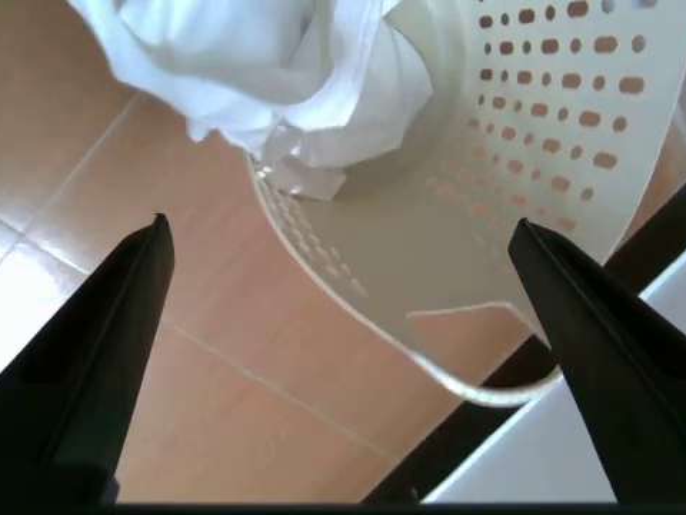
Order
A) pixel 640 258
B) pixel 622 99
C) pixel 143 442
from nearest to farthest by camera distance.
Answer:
pixel 622 99
pixel 143 442
pixel 640 258

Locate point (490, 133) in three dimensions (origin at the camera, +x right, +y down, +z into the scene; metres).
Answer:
(0.175, -0.147, 0.563)

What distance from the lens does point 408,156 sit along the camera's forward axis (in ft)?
1.99

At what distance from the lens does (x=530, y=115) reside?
526 mm

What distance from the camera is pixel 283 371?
0.72 metres

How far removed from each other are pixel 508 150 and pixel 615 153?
0.12 metres

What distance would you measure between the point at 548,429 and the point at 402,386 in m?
0.31

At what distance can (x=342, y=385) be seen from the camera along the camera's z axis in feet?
2.57

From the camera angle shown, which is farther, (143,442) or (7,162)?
(143,442)

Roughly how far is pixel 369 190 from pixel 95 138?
1.080ft

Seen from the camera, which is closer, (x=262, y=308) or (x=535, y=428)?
(x=262, y=308)

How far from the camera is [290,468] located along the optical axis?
793mm

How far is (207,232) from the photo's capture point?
60.3 centimetres

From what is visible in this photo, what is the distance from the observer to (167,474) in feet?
2.29

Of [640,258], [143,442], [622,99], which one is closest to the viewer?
[622,99]

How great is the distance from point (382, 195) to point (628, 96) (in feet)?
0.86

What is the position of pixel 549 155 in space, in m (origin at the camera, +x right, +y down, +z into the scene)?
(0.218, -0.108, 0.505)

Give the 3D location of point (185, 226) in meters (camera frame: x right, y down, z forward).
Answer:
(-0.205, -0.040, 0.589)

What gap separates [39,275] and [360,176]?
414mm

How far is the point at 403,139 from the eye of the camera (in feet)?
1.98

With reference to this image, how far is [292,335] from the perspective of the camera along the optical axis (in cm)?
71.1

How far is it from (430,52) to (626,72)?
22.2 cm
